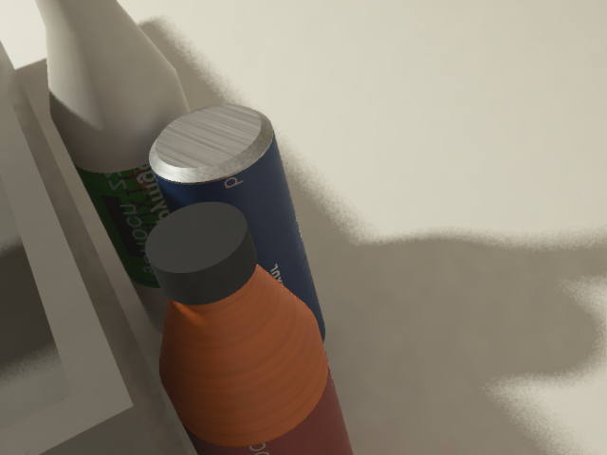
- Which one's nearer, the spot at [295, 87] or the bottle located at [239, 343]? Return JSON.
- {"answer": "bottle located at [239, 343]"}
- i need the depth for the spot at [247, 237]
(in cm) Return JSON.
- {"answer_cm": 21.5}
- How far off is the spot at [236, 102] from whoever took this picture? (in cm) Return JSON.
- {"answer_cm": 59.2}
- Say which is more distant from the camera: the spot at [390, 58] or the spot at [129, 4]. Return JSON.
- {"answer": "spot at [129, 4]"}
- how far between the spot at [295, 87] and the bottle located at [239, 343]
(in cm) Return JSON.
- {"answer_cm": 39.5}
- In terms of distance to the camera, which is greater: the spot at [500, 425] or the spot at [141, 346]? Return JSON.
- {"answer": "spot at [141, 346]"}
- Please determine how far apart the spot at [390, 58] and the spot at [500, 425] are. (in cm) Return JSON.
- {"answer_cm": 34.0}
